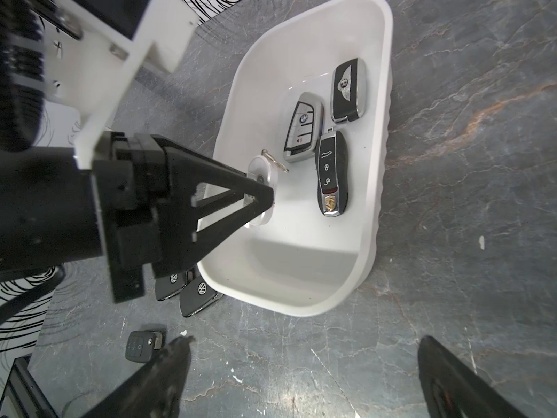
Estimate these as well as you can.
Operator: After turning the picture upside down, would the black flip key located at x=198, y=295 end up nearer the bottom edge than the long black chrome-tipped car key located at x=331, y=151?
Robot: no
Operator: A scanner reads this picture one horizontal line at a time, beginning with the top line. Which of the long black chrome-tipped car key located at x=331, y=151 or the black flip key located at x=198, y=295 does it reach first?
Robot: the long black chrome-tipped car key
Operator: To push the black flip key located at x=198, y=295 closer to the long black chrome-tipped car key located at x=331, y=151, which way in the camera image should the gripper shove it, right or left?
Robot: right
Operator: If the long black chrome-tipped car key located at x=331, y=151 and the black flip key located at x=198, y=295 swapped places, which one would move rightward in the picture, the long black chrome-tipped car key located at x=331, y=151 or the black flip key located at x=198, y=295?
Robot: the black flip key
